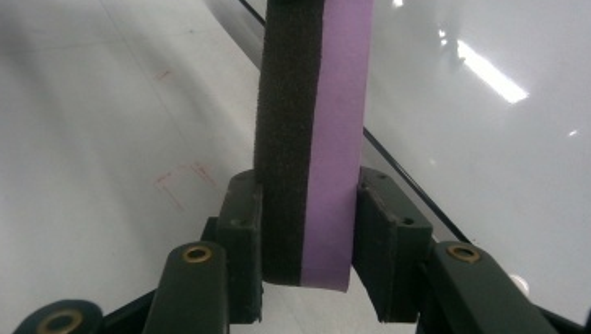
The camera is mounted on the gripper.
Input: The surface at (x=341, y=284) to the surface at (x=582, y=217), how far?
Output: around 131 millimetres
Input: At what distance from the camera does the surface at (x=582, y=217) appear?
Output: around 162 millimetres
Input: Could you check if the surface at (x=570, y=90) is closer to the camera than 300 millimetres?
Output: yes
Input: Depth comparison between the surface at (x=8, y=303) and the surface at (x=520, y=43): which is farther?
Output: the surface at (x=520, y=43)
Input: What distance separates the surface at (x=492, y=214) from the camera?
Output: around 175 millimetres
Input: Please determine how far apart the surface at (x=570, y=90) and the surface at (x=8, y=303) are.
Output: around 255 millimetres
